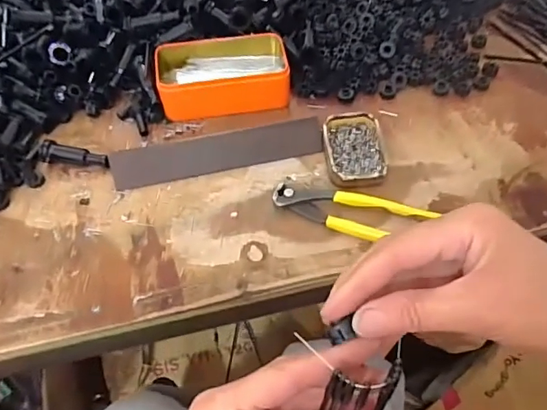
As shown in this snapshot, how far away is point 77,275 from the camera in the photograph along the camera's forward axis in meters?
0.464

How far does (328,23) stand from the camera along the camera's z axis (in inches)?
24.31

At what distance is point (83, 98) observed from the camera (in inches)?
22.99

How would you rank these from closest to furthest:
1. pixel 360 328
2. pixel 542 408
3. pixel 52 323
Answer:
1. pixel 360 328
2. pixel 52 323
3. pixel 542 408

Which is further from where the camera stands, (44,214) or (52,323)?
(44,214)

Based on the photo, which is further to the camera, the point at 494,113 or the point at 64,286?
the point at 494,113

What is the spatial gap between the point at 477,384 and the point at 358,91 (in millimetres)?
645

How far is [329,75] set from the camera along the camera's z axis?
586mm

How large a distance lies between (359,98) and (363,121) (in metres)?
0.049

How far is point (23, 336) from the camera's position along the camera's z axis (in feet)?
1.417

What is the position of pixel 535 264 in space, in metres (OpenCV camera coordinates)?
(0.120, 0.027, 0.220)

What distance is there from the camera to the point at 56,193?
0.521 metres

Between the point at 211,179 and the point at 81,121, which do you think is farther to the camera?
the point at 81,121

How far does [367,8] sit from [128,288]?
439 mm

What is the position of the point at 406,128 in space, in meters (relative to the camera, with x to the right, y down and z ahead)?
(0.149, -0.085, 0.554)

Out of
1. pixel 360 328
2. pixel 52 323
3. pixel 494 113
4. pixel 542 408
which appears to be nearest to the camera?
pixel 360 328

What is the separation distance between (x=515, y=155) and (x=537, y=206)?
0.066 metres

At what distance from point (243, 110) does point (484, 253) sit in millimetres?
393

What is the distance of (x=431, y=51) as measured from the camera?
0.606 m

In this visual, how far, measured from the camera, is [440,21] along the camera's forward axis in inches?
25.05

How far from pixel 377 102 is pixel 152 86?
0.252 meters

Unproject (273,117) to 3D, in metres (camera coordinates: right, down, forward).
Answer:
(0.001, -0.100, 0.584)

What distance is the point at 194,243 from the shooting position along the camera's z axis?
0.480m
